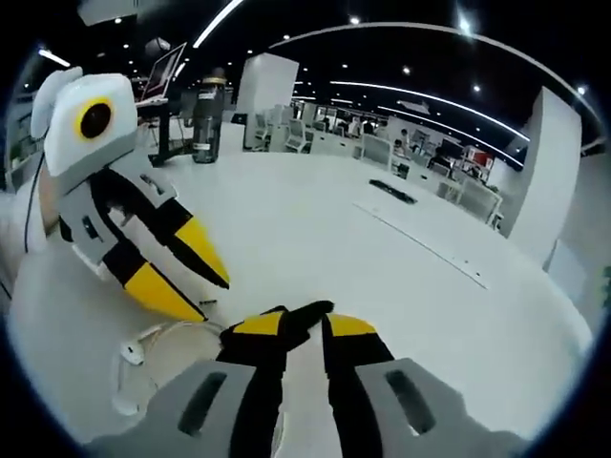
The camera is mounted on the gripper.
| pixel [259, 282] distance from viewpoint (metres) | 0.167 |
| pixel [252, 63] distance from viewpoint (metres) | 3.386 |
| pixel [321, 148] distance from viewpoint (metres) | 2.780 |
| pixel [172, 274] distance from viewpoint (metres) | 0.147 |
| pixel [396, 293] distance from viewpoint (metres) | 0.187 |
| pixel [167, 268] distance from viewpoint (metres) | 0.150 |
